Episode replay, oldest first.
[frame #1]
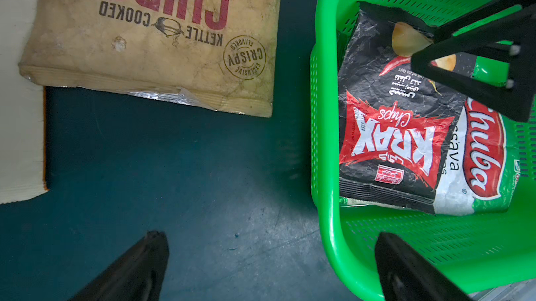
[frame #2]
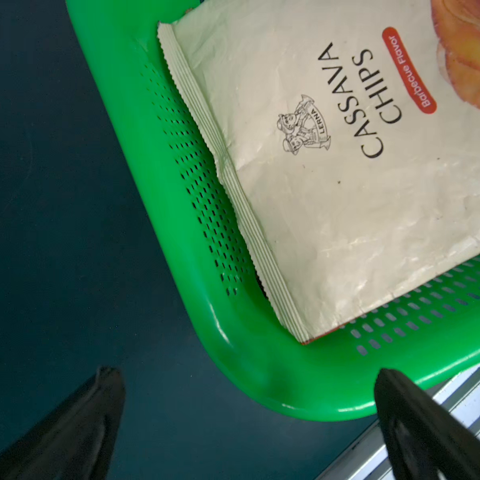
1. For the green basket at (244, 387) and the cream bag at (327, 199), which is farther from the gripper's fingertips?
the cream bag
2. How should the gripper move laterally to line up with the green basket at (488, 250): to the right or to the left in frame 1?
right
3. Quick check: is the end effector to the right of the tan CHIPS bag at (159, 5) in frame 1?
yes
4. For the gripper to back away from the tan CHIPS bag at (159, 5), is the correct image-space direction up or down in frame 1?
down
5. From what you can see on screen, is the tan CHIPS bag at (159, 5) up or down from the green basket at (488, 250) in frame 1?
up
